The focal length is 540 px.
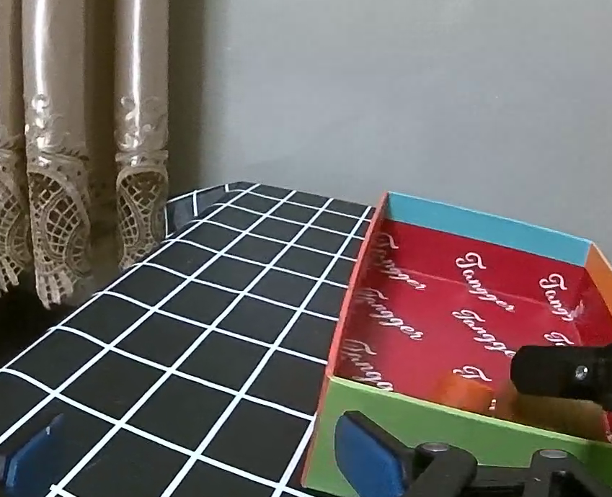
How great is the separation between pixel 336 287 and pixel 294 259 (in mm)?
47

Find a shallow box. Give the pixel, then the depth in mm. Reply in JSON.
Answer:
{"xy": [478, 427], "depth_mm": 171}

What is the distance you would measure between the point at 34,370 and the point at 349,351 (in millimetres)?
171

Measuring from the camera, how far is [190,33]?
582 millimetres

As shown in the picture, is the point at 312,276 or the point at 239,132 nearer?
the point at 312,276

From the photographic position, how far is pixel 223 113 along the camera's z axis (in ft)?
1.991

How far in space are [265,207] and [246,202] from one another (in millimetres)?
20

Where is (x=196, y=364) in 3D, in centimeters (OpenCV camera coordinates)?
(-5.7, 6.1, 27.2)

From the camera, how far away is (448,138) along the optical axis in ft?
1.784

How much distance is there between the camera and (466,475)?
0.296 ft

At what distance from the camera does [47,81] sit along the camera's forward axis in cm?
46.4

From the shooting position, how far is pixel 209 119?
0.614 metres

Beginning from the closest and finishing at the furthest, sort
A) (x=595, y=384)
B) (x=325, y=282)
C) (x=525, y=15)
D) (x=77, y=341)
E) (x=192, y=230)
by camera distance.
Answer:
(x=595, y=384) < (x=77, y=341) < (x=325, y=282) < (x=192, y=230) < (x=525, y=15)

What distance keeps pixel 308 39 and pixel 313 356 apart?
383mm

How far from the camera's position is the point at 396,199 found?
0.393m

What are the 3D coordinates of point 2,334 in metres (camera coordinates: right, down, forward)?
(-0.378, 0.106, 0.591)

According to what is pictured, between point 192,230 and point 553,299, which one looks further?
point 192,230

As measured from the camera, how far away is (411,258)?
0.405 metres
